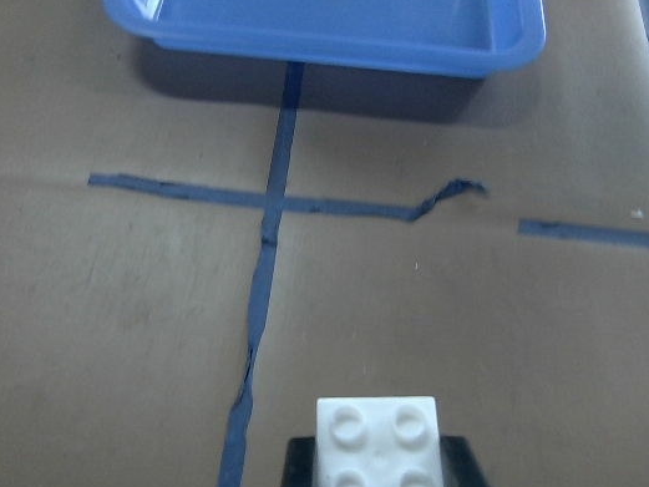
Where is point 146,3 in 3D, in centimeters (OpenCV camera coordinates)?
(-11.2, -15.2, 37.0)

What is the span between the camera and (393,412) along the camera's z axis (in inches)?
5.85

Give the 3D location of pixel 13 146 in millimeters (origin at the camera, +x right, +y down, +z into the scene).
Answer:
(-176, -55, 331)

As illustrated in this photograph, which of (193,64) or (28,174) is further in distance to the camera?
(193,64)

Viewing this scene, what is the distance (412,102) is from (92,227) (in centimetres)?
20.0

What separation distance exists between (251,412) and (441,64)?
0.721 feet

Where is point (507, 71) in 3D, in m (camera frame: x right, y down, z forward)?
(0.119, -0.112, 0.374)

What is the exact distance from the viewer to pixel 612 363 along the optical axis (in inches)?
10.96

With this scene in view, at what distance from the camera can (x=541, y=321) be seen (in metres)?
0.288

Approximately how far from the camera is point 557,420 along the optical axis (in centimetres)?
26.4

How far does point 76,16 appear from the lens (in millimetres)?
384

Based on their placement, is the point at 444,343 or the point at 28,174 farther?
the point at 28,174

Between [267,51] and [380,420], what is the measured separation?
24.8 cm

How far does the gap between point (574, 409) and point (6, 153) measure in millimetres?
328

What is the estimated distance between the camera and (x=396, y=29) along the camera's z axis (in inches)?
15.35

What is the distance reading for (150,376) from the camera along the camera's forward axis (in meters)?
0.268

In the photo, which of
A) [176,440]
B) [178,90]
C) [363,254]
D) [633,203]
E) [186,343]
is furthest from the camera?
[178,90]

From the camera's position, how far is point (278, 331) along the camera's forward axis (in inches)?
11.06

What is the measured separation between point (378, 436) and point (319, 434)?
0.015 m

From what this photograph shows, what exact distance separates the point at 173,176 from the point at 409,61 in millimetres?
149

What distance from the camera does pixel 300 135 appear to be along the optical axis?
341 millimetres

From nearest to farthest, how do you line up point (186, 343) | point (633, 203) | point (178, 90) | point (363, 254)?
point (186, 343) → point (363, 254) → point (633, 203) → point (178, 90)
